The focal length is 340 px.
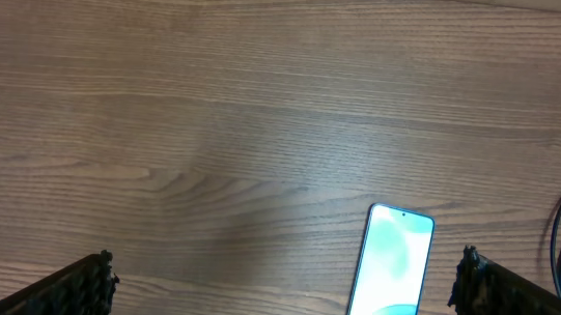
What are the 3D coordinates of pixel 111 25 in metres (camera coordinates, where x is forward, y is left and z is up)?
(0.411, 0.210, 0.164)

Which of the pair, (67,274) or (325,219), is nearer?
(67,274)

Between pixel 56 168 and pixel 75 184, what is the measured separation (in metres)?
0.030

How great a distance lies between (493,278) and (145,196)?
373mm

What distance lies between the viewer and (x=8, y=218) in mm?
382

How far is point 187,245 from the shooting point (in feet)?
1.267

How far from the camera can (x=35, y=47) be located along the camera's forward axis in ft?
1.327

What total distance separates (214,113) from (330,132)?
141mm

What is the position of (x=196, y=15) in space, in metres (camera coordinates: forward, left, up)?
(0.416, 0.105, 0.178)

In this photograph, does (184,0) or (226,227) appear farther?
(184,0)

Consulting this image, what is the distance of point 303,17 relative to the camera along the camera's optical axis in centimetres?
42.1

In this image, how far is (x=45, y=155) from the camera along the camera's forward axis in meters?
0.391

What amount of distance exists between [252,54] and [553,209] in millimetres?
408

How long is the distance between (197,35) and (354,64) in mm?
197

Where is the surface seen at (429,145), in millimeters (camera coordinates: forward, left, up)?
(409, -180, 14)

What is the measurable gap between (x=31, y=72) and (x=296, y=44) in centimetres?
32.6

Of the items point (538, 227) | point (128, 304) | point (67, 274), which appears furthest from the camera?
point (538, 227)

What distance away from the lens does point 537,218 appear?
40.5 centimetres

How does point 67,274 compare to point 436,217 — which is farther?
point 436,217

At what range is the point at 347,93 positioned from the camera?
1.352 ft

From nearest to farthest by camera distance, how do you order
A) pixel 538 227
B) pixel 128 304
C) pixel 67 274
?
pixel 67 274, pixel 128 304, pixel 538 227

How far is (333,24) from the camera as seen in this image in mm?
421

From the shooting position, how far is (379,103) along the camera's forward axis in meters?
0.412
